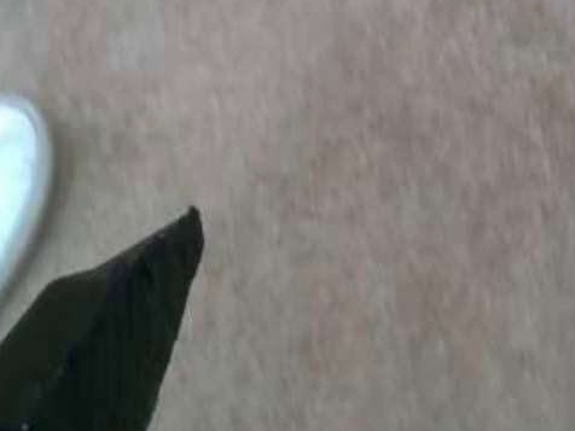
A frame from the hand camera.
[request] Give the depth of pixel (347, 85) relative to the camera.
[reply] Approx. 359 millimeters
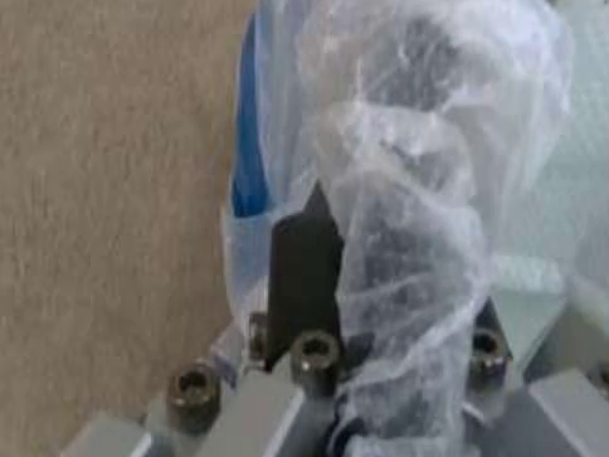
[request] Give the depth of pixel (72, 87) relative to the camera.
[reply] Approx. 385 millimeters
